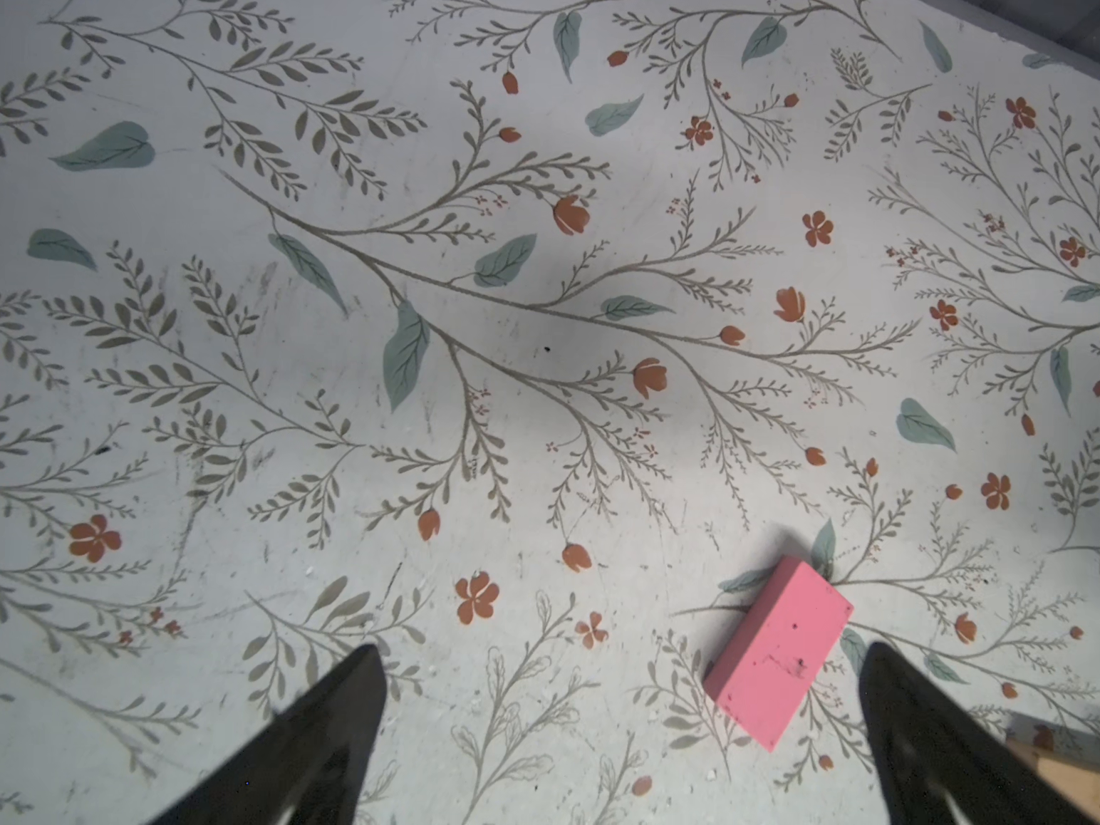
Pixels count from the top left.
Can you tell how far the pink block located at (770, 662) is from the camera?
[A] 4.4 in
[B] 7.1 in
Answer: B
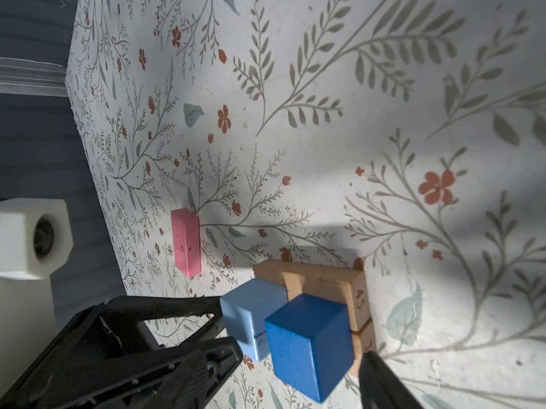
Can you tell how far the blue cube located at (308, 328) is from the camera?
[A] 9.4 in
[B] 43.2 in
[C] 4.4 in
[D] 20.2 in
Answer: C
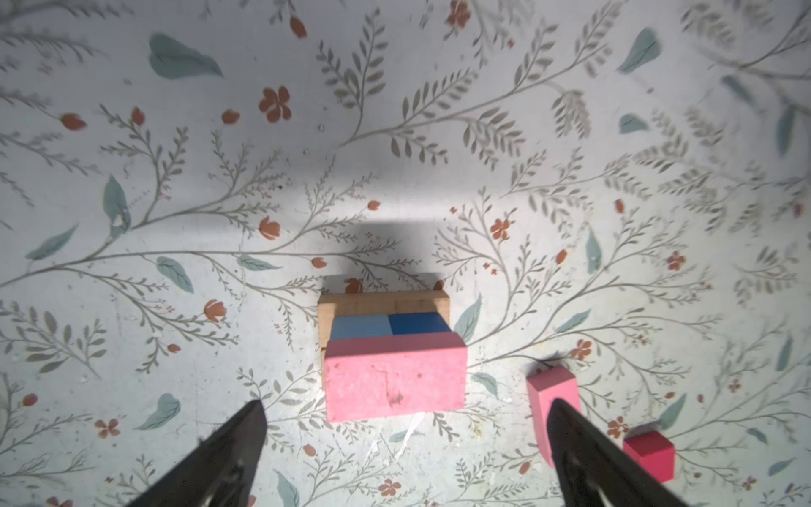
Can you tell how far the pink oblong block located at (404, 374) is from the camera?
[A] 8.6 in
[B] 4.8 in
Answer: B
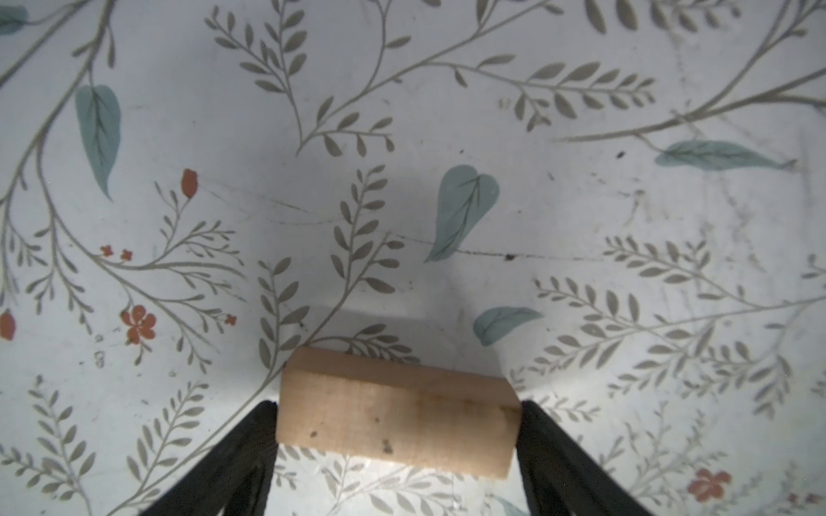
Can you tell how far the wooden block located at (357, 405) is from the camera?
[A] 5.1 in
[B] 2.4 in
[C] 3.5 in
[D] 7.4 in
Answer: C
